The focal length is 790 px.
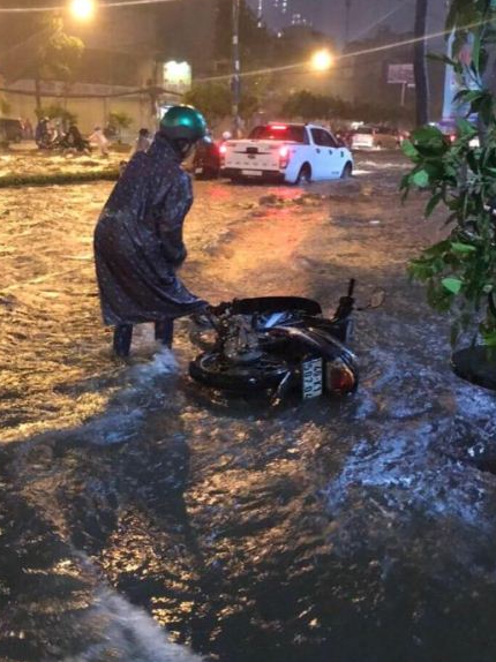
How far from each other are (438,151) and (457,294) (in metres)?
0.44

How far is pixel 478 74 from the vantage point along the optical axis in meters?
2.25

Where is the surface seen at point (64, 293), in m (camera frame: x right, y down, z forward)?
(-2.03, -0.41, 8.69)

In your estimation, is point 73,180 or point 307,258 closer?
point 307,258

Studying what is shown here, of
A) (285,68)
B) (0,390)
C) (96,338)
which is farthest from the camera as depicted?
(285,68)

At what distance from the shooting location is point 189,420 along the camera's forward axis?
205 inches

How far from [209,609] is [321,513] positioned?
0.96 metres

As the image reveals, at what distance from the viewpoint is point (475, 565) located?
3.22 meters

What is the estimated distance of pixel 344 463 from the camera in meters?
4.57

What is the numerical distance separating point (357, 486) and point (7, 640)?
201cm

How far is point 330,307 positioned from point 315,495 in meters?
4.46

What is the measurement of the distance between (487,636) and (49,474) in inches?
103

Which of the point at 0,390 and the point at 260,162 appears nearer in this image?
the point at 0,390

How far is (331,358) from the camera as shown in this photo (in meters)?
5.41

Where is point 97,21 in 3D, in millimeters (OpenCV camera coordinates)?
(-9777, -20064, 51757)

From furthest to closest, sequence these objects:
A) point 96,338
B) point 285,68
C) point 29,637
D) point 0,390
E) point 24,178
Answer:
1. point 285,68
2. point 24,178
3. point 96,338
4. point 0,390
5. point 29,637

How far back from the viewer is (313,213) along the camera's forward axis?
51.9ft

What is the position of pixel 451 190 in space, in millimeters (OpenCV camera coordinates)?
(653, -449, 2576)

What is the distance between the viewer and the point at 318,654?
2.89 metres

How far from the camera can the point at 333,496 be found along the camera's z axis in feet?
13.6

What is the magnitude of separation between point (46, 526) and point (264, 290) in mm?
5682

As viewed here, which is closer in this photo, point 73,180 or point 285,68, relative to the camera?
point 73,180

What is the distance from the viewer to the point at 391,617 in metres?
3.00
